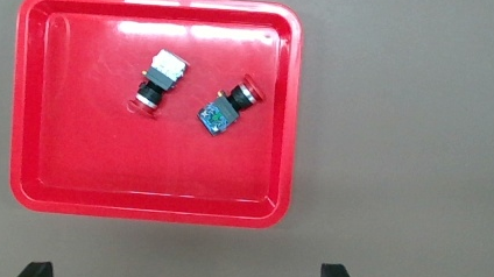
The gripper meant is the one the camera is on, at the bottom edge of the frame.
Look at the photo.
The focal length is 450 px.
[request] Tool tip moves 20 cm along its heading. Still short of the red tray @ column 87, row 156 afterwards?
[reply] Yes
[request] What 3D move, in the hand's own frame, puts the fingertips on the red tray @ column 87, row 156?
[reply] 15.0 cm left; 3.9 cm down; 39.2 cm forward
